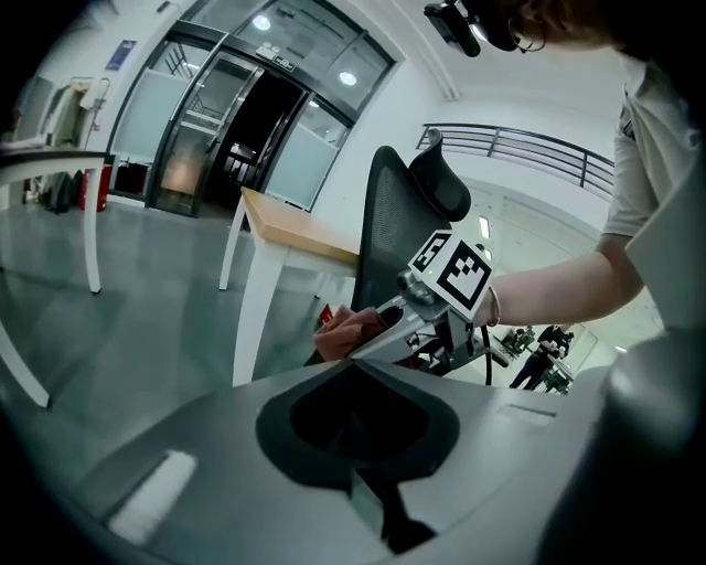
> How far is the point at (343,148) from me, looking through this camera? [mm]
2391mm
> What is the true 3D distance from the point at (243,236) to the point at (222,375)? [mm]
2085mm
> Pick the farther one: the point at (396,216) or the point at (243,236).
The point at (243,236)
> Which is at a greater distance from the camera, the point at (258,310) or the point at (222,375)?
The point at (222,375)
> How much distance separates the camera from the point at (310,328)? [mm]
1193mm
